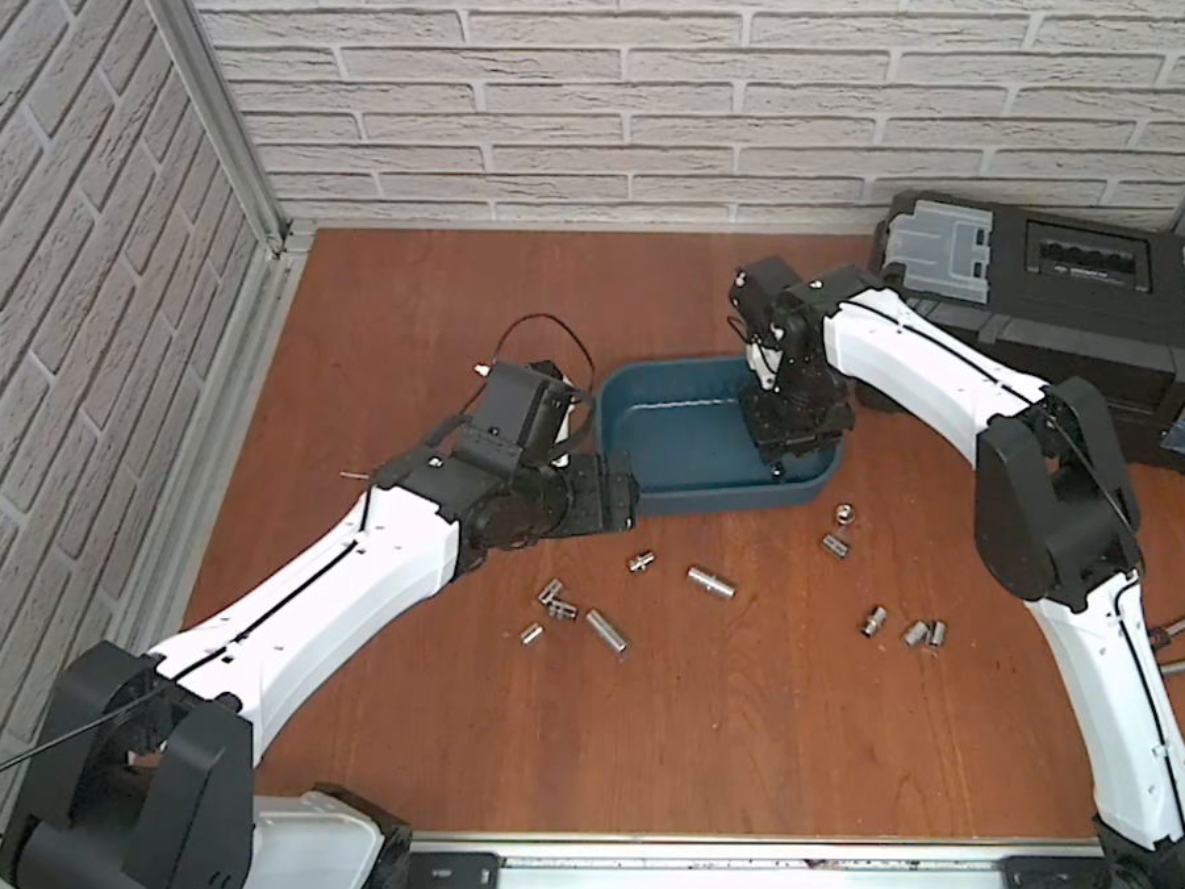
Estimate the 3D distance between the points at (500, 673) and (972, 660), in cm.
43.8
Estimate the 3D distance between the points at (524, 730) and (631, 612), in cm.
14.3
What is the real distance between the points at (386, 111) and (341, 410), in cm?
35.8
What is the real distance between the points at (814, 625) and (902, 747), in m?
0.129
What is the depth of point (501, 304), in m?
1.158
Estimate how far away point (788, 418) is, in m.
0.889
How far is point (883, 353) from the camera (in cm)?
70.5
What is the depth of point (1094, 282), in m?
0.952
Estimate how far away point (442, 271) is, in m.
1.197
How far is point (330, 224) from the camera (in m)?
1.266
